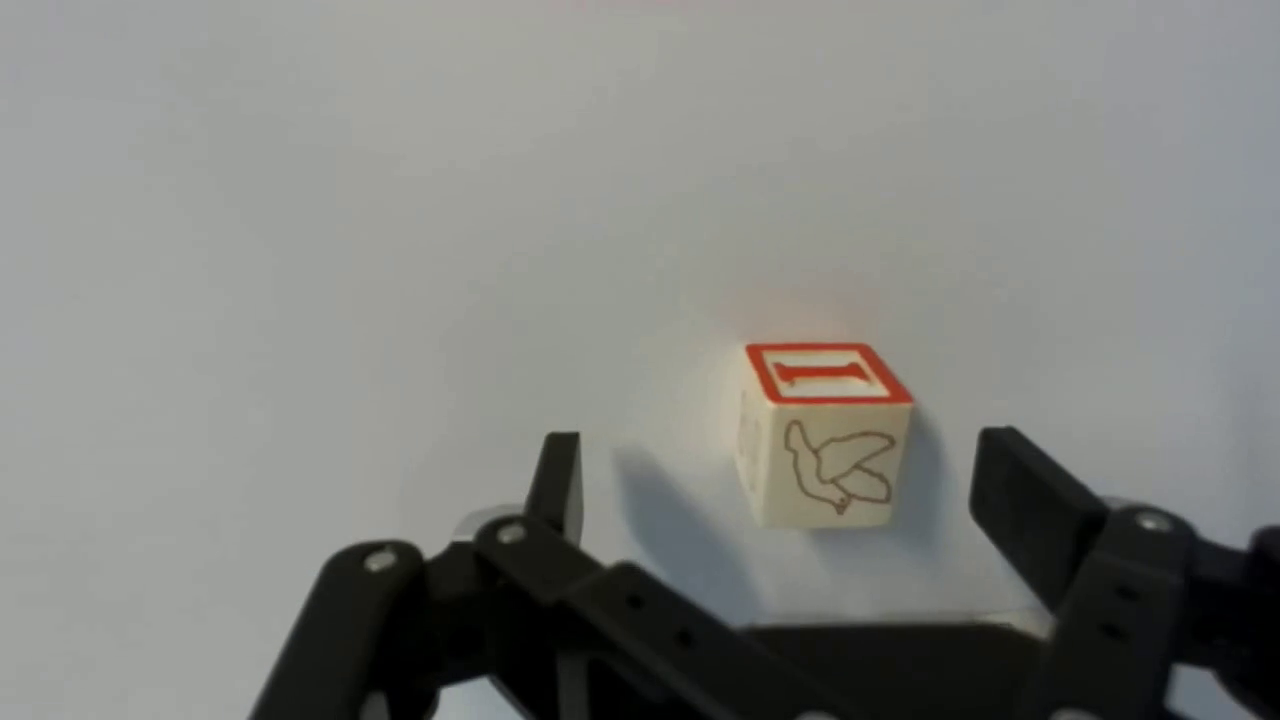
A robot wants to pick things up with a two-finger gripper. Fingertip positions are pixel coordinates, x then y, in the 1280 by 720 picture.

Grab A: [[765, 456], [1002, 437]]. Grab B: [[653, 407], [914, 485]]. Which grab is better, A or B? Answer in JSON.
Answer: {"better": "B", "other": "finger_hits_object"}

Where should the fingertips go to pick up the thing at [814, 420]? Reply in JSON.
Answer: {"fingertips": [[644, 329], [935, 489]]}

